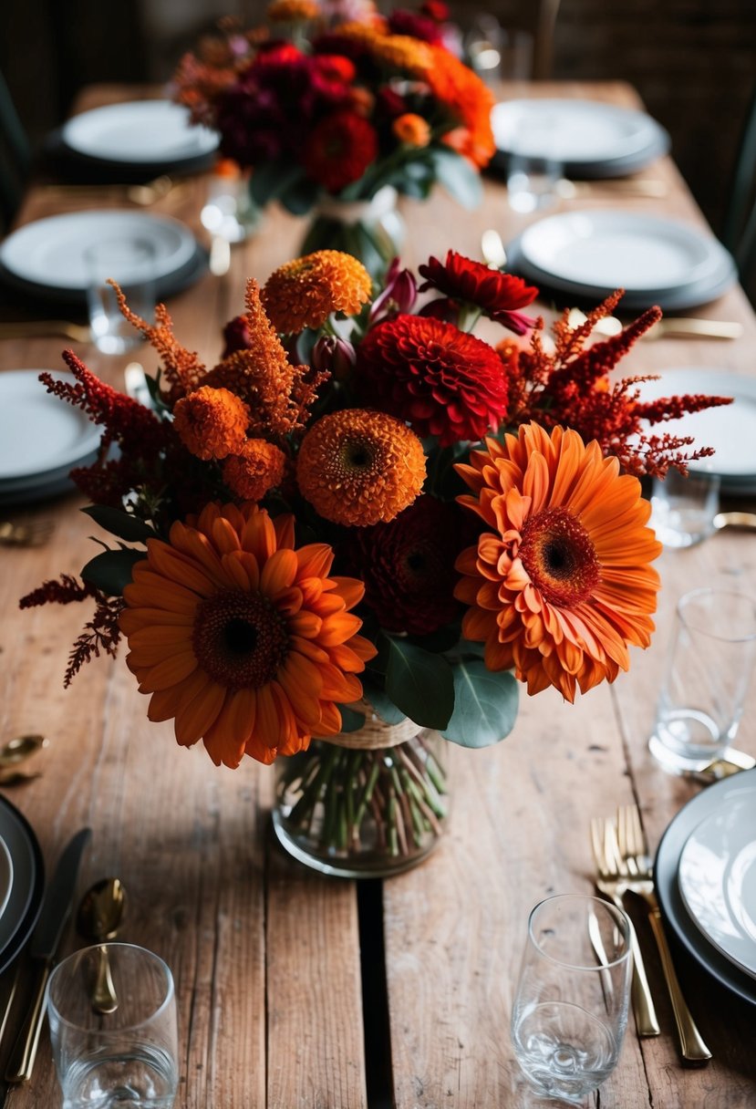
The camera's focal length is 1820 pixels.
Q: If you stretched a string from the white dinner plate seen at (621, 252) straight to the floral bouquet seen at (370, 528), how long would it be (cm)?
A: roughly 99.3 cm
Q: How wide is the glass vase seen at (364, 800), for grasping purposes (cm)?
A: roughly 11.7 cm
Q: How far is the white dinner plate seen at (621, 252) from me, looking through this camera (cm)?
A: roughly 193.9 cm
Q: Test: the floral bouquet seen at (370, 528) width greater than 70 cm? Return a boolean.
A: false
